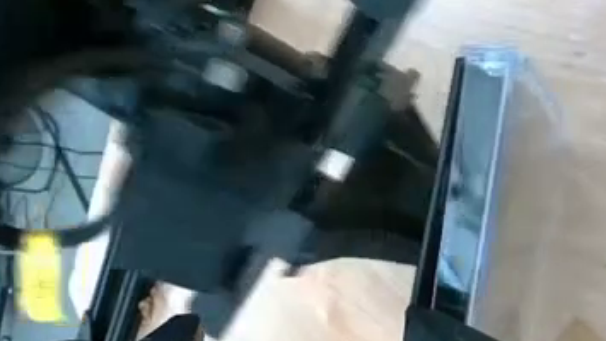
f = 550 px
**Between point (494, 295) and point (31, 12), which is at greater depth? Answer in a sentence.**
Point (494, 295) is deeper.

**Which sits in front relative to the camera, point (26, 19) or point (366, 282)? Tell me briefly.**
Looks like point (26, 19).

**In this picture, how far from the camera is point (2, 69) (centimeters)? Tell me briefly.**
Estimated at 11.4 centimetres.

